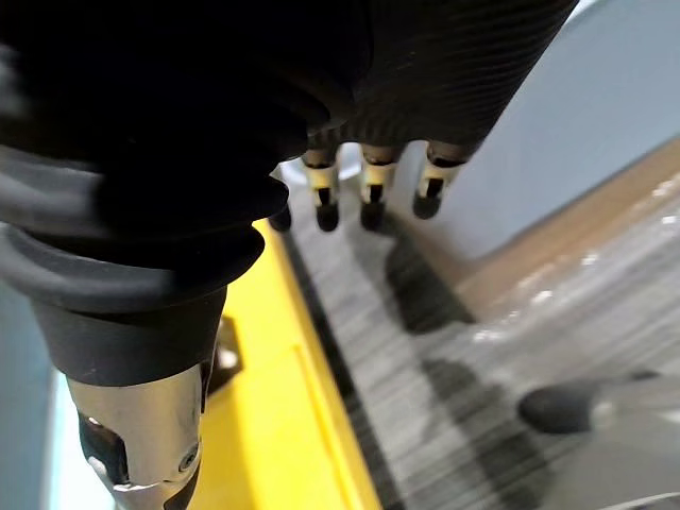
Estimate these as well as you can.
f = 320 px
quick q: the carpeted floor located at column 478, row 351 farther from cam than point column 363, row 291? No.
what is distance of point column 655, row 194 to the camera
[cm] 47.5
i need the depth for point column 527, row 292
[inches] 21.5
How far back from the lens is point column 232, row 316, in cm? 62.4
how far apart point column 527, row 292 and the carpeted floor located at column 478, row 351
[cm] 12.9
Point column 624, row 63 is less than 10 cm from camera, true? No.
